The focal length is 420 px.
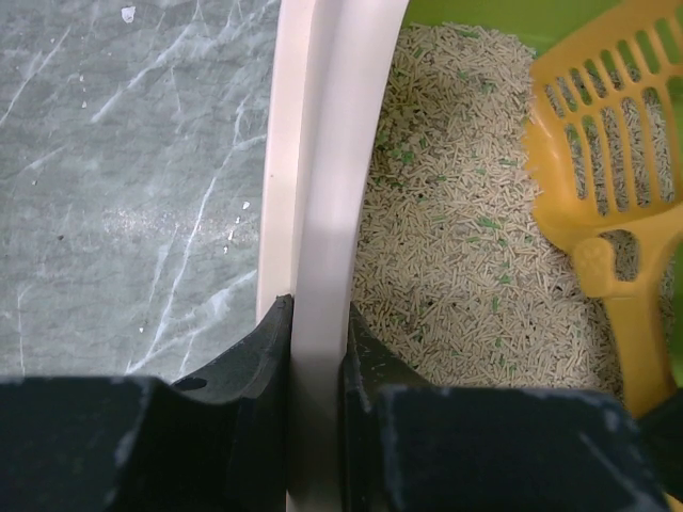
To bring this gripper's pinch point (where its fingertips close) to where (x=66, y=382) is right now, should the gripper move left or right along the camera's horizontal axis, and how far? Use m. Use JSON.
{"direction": "left", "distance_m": 0.016}

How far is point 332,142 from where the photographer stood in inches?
3.35

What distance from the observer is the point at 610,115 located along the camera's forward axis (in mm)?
253

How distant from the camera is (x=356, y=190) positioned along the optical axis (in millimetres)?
88

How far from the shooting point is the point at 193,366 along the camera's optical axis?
24.4 cm

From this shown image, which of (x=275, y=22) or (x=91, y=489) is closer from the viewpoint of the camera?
(x=91, y=489)

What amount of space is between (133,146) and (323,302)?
0.21 metres

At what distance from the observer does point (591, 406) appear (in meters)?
0.03

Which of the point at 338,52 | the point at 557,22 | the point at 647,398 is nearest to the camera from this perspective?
the point at 338,52

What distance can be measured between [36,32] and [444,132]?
248mm

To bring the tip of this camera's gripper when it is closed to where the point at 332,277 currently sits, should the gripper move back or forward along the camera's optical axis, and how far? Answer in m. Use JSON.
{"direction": "back", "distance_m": 0.058}

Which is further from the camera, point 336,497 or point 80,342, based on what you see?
point 80,342

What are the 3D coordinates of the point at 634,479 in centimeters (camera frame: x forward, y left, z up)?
(2.9, -2.1, -1.6)

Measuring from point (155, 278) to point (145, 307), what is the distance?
1.8 cm

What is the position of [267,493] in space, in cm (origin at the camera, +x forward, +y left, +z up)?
(7.6, 1.3, -4.3)

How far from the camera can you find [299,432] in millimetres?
99

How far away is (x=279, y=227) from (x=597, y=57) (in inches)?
8.66

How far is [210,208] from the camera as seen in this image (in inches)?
9.80

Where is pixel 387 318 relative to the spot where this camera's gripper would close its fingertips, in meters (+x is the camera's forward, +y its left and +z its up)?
(0.092, -0.034, -0.017)

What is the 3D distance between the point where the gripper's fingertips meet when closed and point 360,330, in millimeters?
40

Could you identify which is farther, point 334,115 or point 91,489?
point 334,115

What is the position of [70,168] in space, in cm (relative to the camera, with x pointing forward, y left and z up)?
(24.2, 15.7, 5.3)

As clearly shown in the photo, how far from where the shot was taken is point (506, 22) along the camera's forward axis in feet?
0.79

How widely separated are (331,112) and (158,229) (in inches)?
7.61

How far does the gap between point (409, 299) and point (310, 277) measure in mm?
161

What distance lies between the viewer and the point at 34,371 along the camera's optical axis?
0.772 feet

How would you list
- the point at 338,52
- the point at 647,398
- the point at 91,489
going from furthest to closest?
the point at 647,398, the point at 338,52, the point at 91,489
